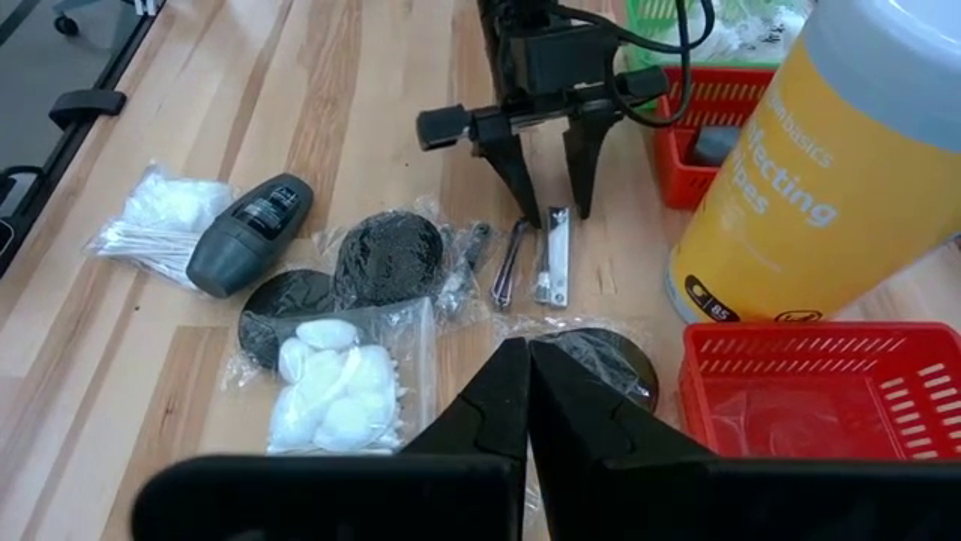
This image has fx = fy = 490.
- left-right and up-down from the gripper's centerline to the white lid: Right 12.4 centimetres / up 7.1 centimetres
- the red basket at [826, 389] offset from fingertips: Right 20.8 centimetres / down 12.1 centimetres / forward 16.7 centimetres
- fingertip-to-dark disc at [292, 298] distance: 26.9 centimetres
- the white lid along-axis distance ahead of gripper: 8.5 centimetres
